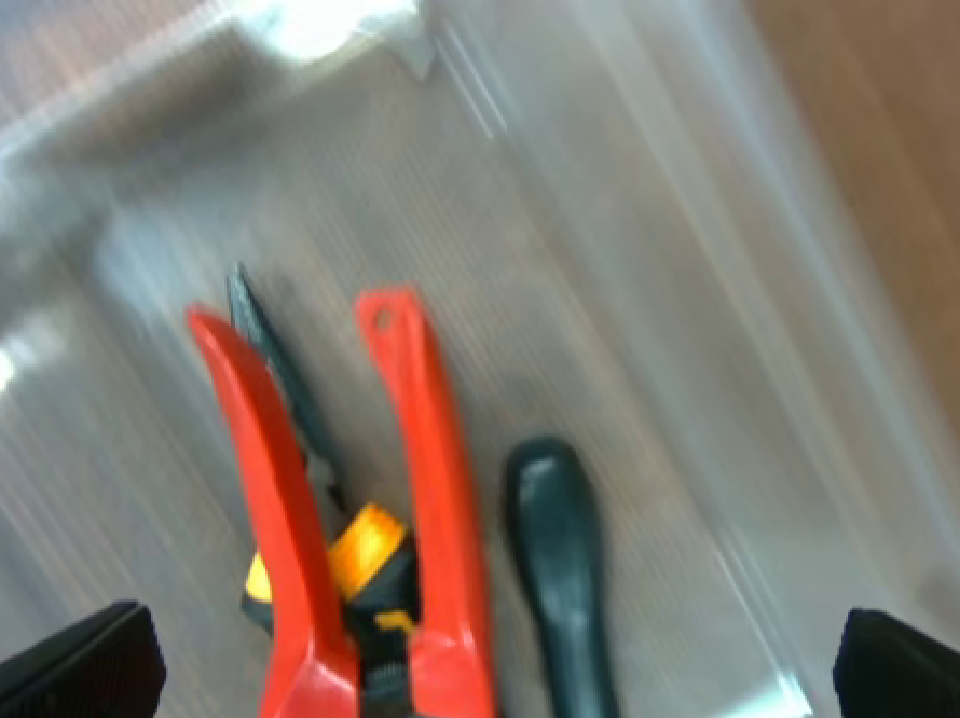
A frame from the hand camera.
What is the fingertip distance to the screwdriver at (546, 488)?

71 millimeters in a straight line.

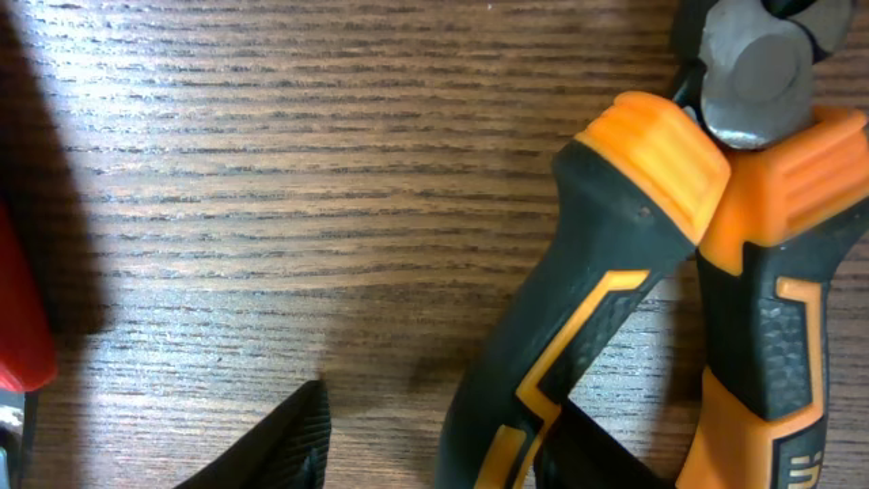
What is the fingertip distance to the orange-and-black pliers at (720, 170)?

69 millimeters in a straight line.

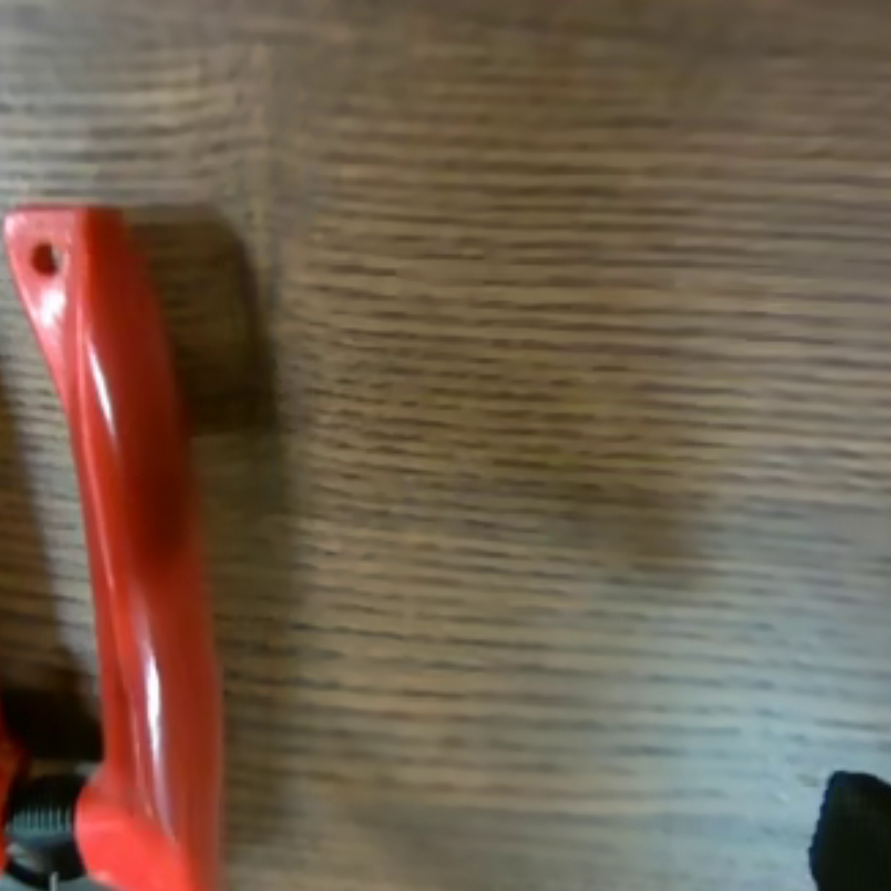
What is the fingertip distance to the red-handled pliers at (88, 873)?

54 millimeters in a straight line.

